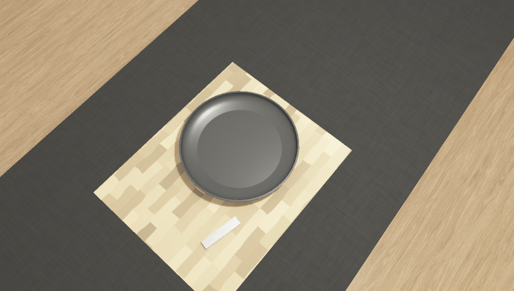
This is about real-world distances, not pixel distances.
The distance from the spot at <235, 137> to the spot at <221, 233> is 22.4 centimetres.
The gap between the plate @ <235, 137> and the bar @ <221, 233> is 3.2 centimetres.
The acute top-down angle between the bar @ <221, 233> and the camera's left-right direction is 37 deg.
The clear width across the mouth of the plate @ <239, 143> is 26.5 centimetres.
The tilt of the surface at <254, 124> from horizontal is 0 deg.
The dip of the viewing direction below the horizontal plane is 67 deg.
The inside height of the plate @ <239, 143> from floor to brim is 2.5 centimetres.
